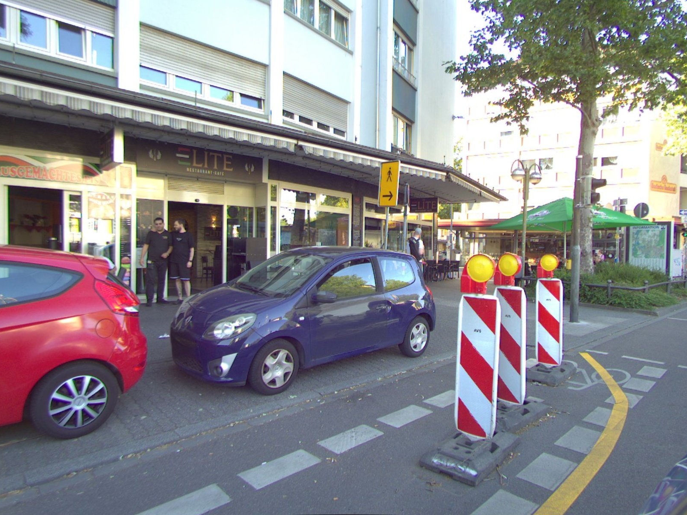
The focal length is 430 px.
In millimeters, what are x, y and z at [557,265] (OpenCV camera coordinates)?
(7492, 257, 14904)

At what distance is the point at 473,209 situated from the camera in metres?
34.7

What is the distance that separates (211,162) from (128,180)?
1.88 meters

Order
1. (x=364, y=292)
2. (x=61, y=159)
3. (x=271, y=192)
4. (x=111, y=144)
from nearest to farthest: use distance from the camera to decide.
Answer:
1. (x=364, y=292)
2. (x=111, y=144)
3. (x=61, y=159)
4. (x=271, y=192)

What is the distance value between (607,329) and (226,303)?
23.2ft

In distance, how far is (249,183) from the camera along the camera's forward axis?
11387 mm

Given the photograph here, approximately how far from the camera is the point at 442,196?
19293mm

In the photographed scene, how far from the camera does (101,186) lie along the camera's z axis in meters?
8.49

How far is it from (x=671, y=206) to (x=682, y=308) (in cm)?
2505

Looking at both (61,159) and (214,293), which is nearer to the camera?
(214,293)

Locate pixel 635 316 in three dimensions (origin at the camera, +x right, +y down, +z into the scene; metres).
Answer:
(6.47, 1.25, 9.39)

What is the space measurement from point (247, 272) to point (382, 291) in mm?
1770

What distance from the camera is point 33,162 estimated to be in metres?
7.76

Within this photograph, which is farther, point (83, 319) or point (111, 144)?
point (111, 144)

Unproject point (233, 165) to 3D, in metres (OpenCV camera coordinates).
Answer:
(-2.66, -2.15, 10.29)

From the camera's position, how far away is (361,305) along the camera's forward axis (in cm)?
517

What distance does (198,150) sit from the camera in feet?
31.9

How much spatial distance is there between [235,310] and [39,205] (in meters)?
11.7

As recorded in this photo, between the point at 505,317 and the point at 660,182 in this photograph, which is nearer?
the point at 505,317

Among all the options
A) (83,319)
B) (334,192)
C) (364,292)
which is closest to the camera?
(83,319)

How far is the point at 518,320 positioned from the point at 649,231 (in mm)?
10253

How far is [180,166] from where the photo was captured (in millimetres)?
9476

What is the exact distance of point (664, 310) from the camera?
9.90 meters
